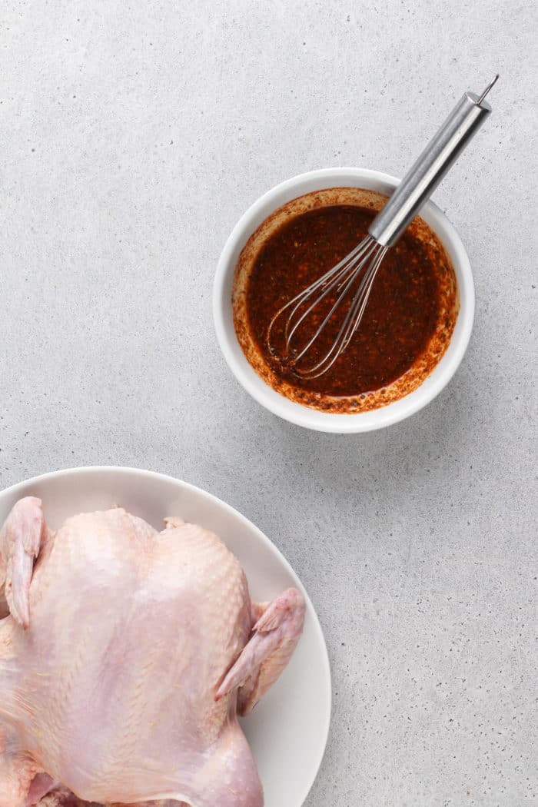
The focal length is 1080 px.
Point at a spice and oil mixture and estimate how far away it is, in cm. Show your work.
Position in the image: (380, 323)
Endpoints: (248, 268), (446, 343)
Size in the image = sqrt((446 - 248)^2 + (343 - 268)^2) = 212 px
True size ≈ 12.8 cm
Distance = focal length * true size / size in the image = 1080 * 12.8 / 212 = 65.2 cm
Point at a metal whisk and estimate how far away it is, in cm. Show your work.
Position in the image: (373, 244)
Endpoints: (289, 363), (497, 75)
Size in the image = sqrt((497 - 289)^2 + (363 - 75)^2) = 355 px
True size ≈ 20.9 cm
Distance = focal length * true size / size in the image = 1080 * 20.9 / 355 = 63.6 cm
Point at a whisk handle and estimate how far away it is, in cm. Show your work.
Position in the image: (430, 166)
Endpoints: (376, 240), (498, 76)
Size in the image = sqrt((498 - 376)^2 + (240 - 76)^2) = 204 px
True size ≈ 11.0 cm
Distance = focal length * true size / size in the image = 1080 * 11.0 / 204 = 58.2 cm
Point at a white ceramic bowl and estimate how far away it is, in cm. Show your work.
Position in the image: (295, 407)
Endpoints: (261, 197), (413, 413)
Size in the image = sqrt((413 - 261)^2 + (413 - 197)^2) = 264 px
True size ≈ 15.2 cm
Distance = focal length * true size / size in the image = 1080 * 15.2 / 264 = 62.2 cm
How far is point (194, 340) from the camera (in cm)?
69.0
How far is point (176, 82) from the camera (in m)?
0.684
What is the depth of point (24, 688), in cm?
60.8
